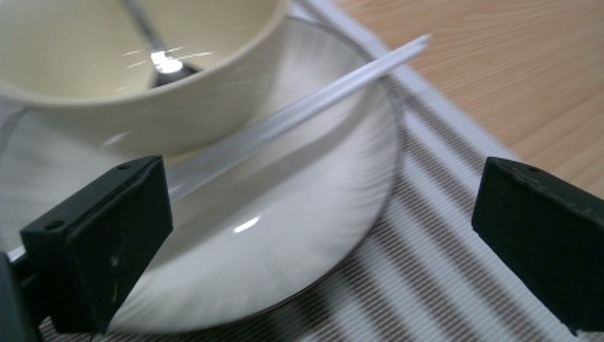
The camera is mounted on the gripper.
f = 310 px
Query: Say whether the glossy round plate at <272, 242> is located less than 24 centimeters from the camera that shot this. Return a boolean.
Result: true
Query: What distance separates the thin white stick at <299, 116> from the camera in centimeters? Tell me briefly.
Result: Roughly 14.3 centimeters.
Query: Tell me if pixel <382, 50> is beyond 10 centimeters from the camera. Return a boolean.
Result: true
